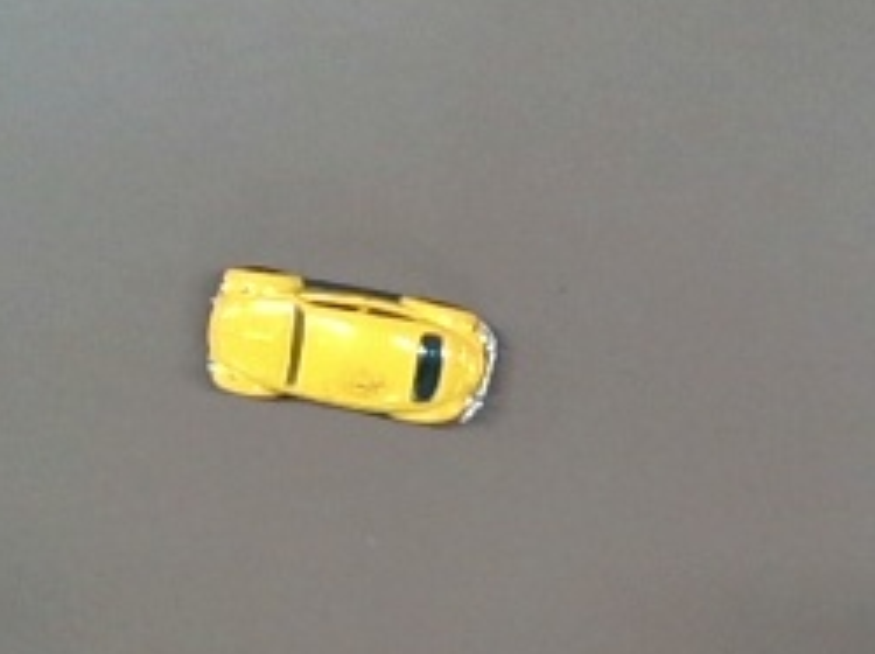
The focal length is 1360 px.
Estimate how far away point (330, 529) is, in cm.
54.8
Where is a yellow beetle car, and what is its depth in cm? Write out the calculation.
Pixel: (341, 344)
Edges: (212, 325), (492, 371)
Size in the image = √((492 - 212)² + (371 - 325)²) = 284 px
Physical size ≈ 10.6 cm
Distance = focal length · physical size / size in the image = 1360 · 10.6 / 284 = 50.8 cm
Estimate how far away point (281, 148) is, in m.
0.52
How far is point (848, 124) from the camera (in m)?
0.51
